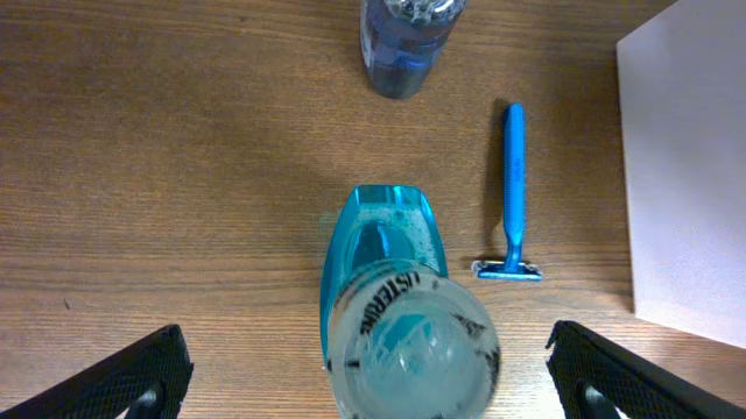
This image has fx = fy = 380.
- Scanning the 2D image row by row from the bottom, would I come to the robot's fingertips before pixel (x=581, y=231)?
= yes
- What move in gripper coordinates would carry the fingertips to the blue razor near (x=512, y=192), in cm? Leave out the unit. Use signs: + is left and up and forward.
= -8.6, -2.2, 14.5
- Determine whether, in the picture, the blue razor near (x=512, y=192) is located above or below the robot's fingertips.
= above
